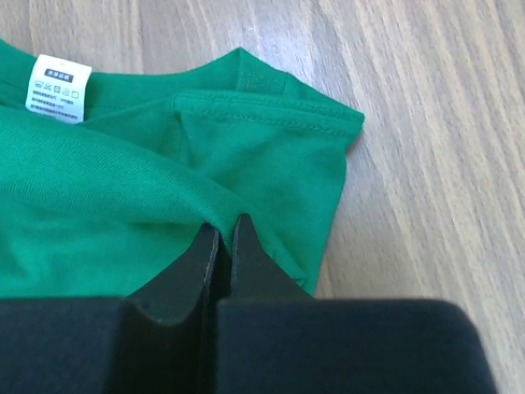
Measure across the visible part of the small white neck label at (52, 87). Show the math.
Physical span ≈ 2.7 cm
Edges: (29, 82), (84, 95)
Span in pixels = √((84 − 29)² + (95 − 82)²) = 57 px
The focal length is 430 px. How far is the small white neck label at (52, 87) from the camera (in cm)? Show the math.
Depth = focal length × physical span ÷ span in pixels = 430 × 2.7 ÷ 57 = 20.4 cm
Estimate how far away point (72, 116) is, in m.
0.199
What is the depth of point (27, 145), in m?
0.155
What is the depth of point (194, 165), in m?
0.188
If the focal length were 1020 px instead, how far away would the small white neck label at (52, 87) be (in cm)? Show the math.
Depth = focal length × physical span ÷ span in pixels = 1020 × 2.7 ÷ 57 = 48.3 cm
